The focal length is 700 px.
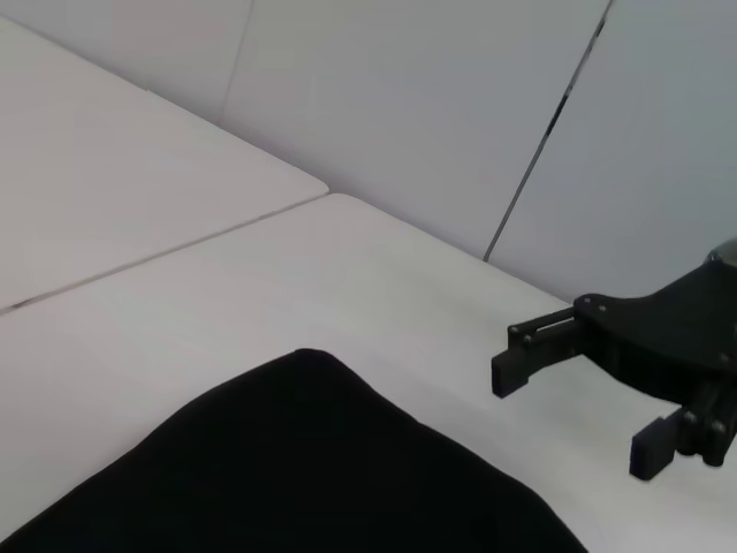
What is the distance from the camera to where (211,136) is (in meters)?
0.839

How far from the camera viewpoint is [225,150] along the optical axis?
81.6 cm

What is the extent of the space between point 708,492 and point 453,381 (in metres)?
0.206

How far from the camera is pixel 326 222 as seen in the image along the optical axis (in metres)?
0.735

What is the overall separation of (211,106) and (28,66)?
209 millimetres

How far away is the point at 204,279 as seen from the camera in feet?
1.760

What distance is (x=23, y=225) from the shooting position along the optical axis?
0.507 metres

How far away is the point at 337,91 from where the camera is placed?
823 millimetres

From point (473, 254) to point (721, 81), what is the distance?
0.991 feet

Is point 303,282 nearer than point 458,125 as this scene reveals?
Yes

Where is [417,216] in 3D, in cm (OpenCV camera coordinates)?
(6.8, -7.7, 83.5)

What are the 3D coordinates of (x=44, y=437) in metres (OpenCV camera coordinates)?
(-0.154, 0.076, 0.345)

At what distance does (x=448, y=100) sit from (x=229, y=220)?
0.957ft

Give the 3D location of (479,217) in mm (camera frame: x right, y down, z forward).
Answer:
(137, -73, 809)

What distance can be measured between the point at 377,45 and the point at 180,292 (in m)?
0.418

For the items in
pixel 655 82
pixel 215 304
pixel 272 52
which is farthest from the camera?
pixel 272 52

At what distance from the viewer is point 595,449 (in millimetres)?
525

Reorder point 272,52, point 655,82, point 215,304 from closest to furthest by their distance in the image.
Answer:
point 215,304, point 655,82, point 272,52

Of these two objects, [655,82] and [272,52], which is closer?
[655,82]

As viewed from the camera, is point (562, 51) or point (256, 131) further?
point (256, 131)

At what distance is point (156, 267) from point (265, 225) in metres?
0.164

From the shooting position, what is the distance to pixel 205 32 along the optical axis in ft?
2.817

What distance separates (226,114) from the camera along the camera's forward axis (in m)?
0.886
